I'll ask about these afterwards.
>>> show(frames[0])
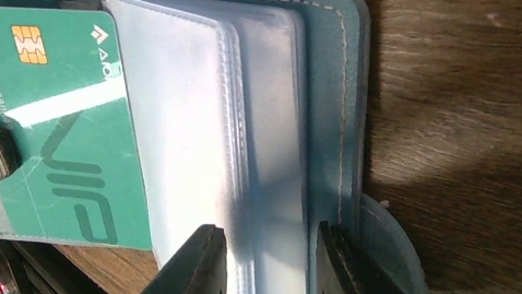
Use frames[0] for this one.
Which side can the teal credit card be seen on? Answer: Left
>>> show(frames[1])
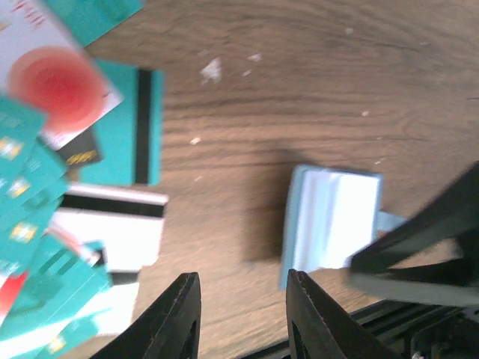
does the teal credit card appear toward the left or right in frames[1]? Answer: Left
